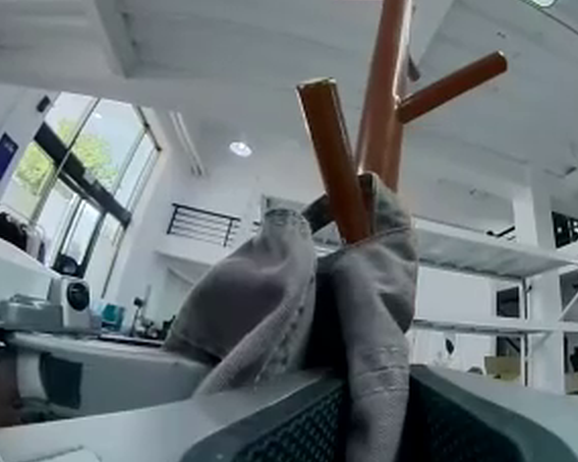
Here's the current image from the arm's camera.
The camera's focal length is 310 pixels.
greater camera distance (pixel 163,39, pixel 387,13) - Pixel 163,39.
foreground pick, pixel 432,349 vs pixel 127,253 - Pixel 432,349.
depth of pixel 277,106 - 2.25 metres.
